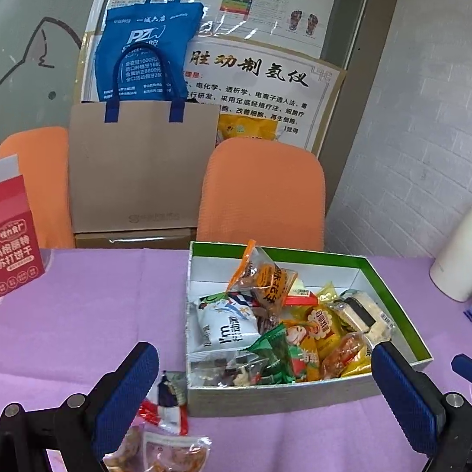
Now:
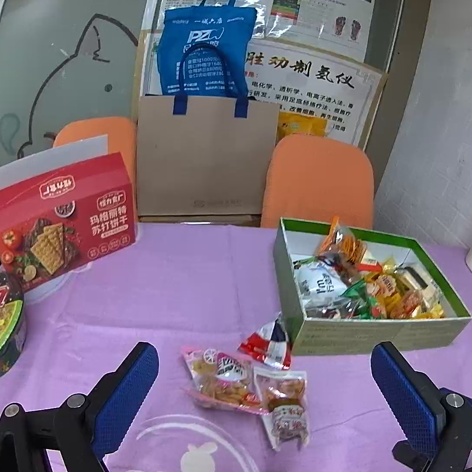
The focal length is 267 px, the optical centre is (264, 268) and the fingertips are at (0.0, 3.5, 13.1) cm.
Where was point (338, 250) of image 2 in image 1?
[252, 285]
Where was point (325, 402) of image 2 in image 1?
out of view
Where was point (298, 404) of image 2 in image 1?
out of view
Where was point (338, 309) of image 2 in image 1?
[242, 368]
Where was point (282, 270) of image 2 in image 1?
[184, 311]
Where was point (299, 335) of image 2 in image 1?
[190, 401]
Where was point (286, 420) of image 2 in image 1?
out of view
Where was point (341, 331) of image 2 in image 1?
[244, 397]
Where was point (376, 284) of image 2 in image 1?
[302, 327]
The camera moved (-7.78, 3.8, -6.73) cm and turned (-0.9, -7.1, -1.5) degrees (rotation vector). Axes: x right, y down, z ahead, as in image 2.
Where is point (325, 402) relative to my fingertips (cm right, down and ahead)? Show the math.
Match in image 1: out of view, so can't triangulate
Depth: about 26.0 cm
Right of the camera: about 6.6 cm
Down from the camera: about 14.6 cm
From the fingertips = (right, down, depth) - fingertips = (6.6, 14.6, 26.0) - (0.0, 3.5, 13.1) = (6.6, 11.1, 12.9) cm
Would closing now pinch that exact spot? no
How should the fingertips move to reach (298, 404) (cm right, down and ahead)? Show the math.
Match in image 1: out of view, so can't triangulate
Depth: about 23.3 cm
Right of the camera: about 3.3 cm
Down from the camera: about 13.1 cm
From the fingertips = (right, down, depth) - fingertips = (3.3, 13.1, 23.3) - (0.0, 3.5, 13.1) = (3.3, 9.6, 10.2) cm
Would closing now pinch that exact spot? no
